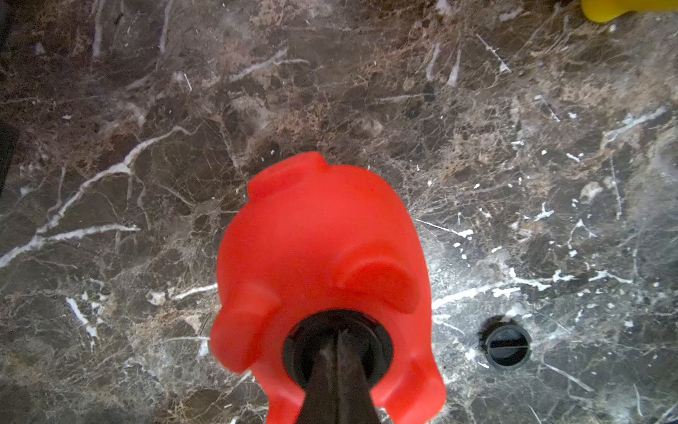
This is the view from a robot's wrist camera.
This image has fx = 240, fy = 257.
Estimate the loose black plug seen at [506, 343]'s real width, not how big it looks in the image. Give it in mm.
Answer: 35 millimeters
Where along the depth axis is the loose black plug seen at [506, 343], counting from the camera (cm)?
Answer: 18.3 centimeters
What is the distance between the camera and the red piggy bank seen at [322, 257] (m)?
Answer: 0.080 meters
